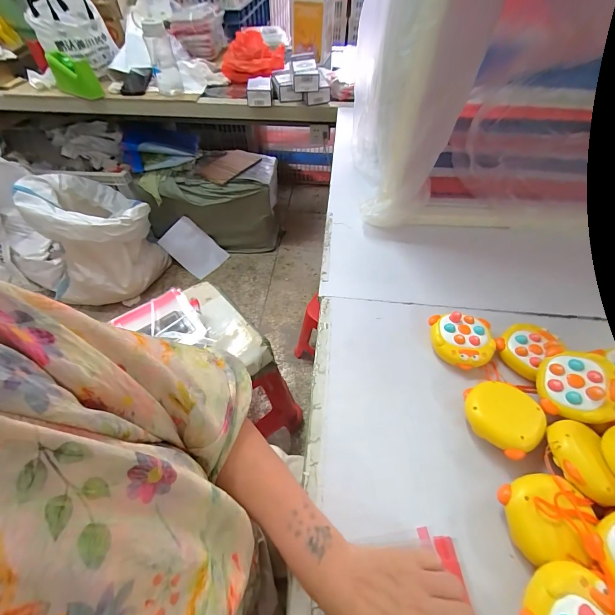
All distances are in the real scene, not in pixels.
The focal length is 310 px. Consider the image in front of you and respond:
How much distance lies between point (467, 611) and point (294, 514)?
16.4 centimetres

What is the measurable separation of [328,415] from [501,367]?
26.0 centimetres

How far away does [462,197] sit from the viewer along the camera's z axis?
2.235 ft

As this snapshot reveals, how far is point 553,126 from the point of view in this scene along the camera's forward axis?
0.799 metres

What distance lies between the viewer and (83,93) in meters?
1.127

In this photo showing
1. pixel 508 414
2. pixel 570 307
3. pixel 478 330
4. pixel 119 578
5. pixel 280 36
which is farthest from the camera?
pixel 280 36

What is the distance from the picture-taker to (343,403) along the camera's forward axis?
41.4 cm

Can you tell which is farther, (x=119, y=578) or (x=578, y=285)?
(x=578, y=285)

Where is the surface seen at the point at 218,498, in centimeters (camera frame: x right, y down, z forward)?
(-7.3, 15.8, 24.6)

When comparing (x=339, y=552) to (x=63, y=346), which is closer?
(x=63, y=346)

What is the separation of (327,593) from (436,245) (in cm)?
57.4

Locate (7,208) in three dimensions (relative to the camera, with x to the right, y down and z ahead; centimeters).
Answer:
(-119.3, -39.0, 121.1)

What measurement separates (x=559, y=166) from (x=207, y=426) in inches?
37.14

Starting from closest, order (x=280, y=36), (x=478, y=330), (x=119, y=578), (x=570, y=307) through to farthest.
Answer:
(x=119, y=578)
(x=478, y=330)
(x=570, y=307)
(x=280, y=36)

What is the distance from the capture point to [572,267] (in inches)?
21.95

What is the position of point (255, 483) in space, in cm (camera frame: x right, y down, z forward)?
(-5.1, 17.3, 29.4)

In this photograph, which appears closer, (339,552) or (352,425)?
(339,552)

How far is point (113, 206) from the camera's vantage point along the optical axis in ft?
4.578

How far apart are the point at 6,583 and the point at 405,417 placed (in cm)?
37.6

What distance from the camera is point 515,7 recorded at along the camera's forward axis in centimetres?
55.2

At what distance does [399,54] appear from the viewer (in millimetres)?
456

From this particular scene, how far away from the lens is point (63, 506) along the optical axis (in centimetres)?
16.4

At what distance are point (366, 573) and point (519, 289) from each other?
528mm
